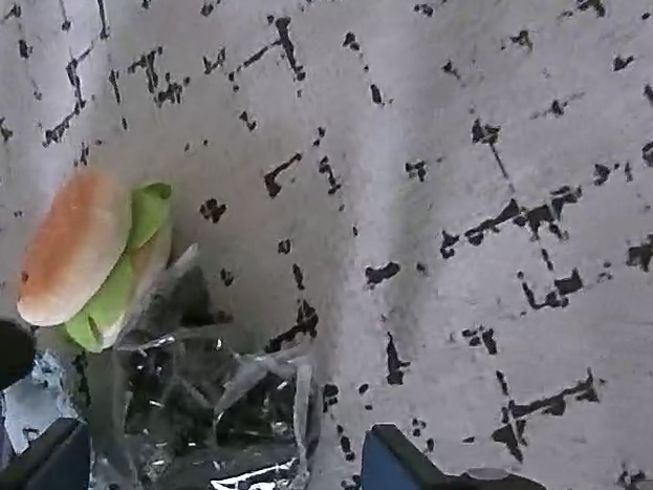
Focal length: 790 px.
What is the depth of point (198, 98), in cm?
23.8
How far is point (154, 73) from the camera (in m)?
0.253
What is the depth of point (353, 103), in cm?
20.4
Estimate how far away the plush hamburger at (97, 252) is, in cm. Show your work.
True span ≈ 4.0 cm
Edge pixels: (61, 326), (130, 188)
Span in the image = sqrt((130 - 61)^2 + (326 - 188)^2) = 154 px
Distance from the camera = focal length * true span / span in the image = 790 * 4.0 / 154 = 20.5 cm
